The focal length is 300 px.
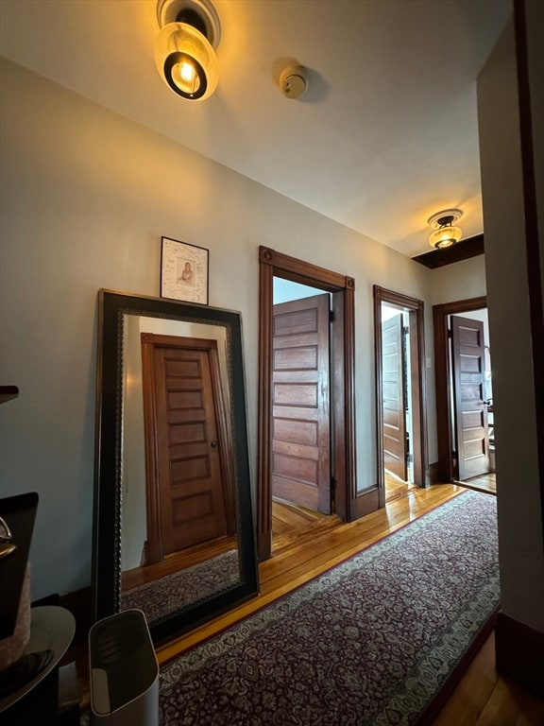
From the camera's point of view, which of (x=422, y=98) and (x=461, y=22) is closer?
(x=461, y=22)

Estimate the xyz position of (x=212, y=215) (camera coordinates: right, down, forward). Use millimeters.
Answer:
(-381, -953, 1905)

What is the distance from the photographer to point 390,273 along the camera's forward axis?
320cm

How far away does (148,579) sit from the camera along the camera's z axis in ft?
4.73

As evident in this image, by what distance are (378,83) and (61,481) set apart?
2412 millimetres

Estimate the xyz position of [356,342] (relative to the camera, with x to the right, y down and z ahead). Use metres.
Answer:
(0.79, -0.19, 2.77)

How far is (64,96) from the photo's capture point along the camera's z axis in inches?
56.6

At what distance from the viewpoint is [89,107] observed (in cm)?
150

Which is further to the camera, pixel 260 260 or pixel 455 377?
pixel 455 377

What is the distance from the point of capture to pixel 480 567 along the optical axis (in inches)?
73.7

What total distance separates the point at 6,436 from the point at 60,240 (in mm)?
916

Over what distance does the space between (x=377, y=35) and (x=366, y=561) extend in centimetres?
278

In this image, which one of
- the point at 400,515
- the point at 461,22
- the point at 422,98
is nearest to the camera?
the point at 461,22

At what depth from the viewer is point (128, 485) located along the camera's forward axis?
1.43 metres

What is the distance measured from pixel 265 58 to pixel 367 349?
7.22ft

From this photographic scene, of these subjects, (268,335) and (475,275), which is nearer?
(268,335)

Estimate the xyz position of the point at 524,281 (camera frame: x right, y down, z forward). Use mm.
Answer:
(991, -320, 1159)

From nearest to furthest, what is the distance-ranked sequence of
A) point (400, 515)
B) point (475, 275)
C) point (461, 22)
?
point (461, 22) → point (400, 515) → point (475, 275)

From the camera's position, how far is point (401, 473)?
370 centimetres

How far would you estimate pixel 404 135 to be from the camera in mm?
1740

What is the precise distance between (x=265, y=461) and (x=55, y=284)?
1.56 metres

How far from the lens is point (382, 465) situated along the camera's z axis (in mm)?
2869

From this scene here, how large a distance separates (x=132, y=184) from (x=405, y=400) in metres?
3.52
